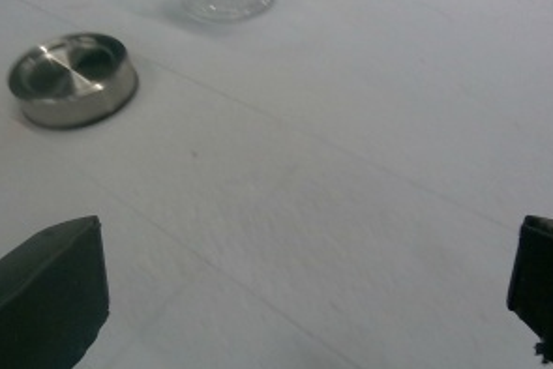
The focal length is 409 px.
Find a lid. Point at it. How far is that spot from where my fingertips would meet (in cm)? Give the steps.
Where the fingertips would meet: at (301, 229), depth ~ 11.2 cm
Lid: at (74, 77), depth ~ 24.1 cm
Forward = object depth - fingertip depth = 24.1 - 11.2 = 12.9 cm
Right of the fingertips ~ -12.5 cm
Down from the fingertips ~ -8.3 cm
Distance = sqrt(forward**2 + right**2 + down**2) = sqrt(12.9**2 + (-12.5)**2 + (-8.3)**2) = 19.8 cm
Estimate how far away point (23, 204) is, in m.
0.206
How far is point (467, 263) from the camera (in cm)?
17.4
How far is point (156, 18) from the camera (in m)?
0.312
